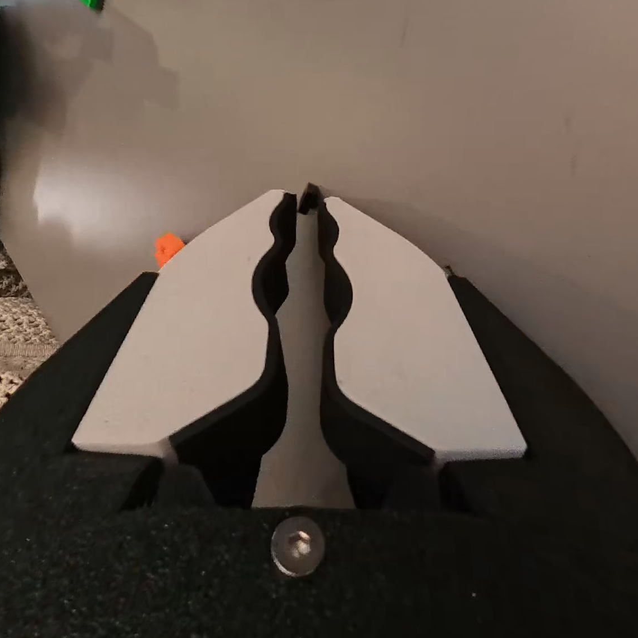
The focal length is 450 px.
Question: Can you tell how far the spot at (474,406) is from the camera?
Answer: approximately 2.9in

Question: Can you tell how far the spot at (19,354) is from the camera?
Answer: approximately 12.7in

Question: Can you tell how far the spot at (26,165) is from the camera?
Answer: approximately 12.4in

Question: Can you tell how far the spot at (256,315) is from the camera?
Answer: approximately 3.4in

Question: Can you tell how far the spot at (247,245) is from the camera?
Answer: approximately 4.0in

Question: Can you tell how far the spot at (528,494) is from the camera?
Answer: approximately 2.5in

